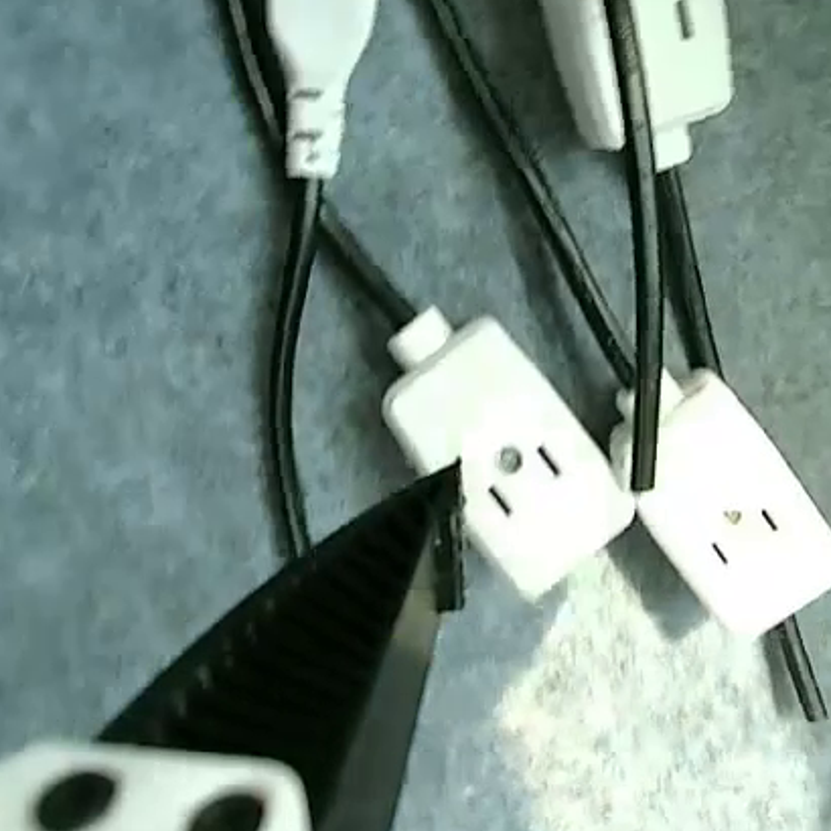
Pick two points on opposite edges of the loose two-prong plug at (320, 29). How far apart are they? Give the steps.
Real span ≈ 1.8 cm
Edge pixels: (268, 15), (367, 42)
Apparent span = √((367 − 268)² + (42 − 15)²) = 103 px
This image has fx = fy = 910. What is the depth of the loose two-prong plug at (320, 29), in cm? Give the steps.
Depth = focal length × real span / apparent span = 910 × 1.8 / 103 = 15.9 cm
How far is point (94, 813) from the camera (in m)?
0.072
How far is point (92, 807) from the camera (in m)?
0.073
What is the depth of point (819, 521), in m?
0.190
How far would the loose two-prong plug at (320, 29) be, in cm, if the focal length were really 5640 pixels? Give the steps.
Depth = focal length × real span / apparent span = 5640 × 1.8 / 103 = 98.6 cm
